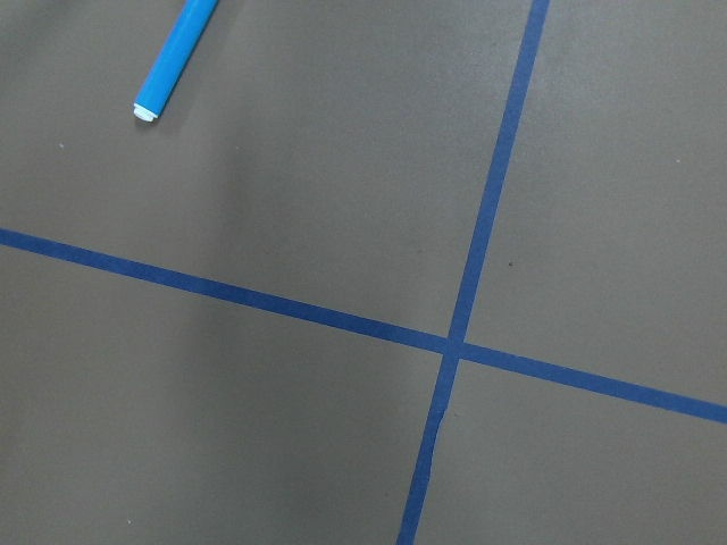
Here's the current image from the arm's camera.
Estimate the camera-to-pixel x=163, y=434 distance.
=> 32.4 cm
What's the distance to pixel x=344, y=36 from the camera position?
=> 32.1 cm
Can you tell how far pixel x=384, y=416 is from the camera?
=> 31.7 cm
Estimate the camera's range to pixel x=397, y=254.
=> 31.8 cm
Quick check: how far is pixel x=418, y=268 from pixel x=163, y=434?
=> 18.8 cm
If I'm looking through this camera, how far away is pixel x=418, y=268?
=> 31.7 cm
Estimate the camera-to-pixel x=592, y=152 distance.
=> 31.2 cm
